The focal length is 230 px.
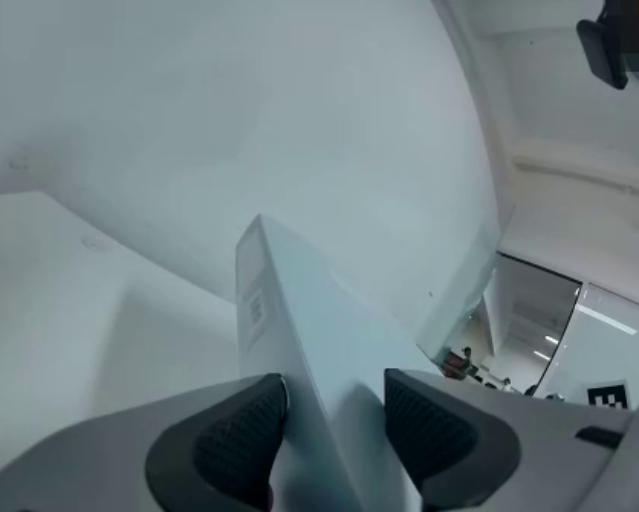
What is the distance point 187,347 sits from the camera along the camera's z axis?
489 mm

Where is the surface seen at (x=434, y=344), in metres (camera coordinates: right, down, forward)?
(0.997, 0.772, 1.783)

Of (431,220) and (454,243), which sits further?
(454,243)

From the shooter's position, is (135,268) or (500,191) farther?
(500,191)

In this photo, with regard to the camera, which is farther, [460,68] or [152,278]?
[460,68]

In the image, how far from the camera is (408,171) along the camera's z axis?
96.1 cm

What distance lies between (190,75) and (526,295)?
5.243 metres

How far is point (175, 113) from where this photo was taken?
488 mm

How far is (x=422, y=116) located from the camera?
88.9 centimetres

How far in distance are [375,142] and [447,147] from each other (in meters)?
0.522

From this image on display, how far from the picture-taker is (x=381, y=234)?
1.007 m

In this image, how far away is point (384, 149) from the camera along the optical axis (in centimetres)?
85.0

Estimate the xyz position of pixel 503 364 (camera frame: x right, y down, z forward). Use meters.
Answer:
(4.957, 2.936, 4.799)

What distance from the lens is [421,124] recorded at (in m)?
0.900

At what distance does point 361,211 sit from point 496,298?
3475mm

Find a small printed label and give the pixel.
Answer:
(254,309)

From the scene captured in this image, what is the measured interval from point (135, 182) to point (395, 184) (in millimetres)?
920

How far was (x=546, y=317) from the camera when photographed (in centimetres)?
330.1
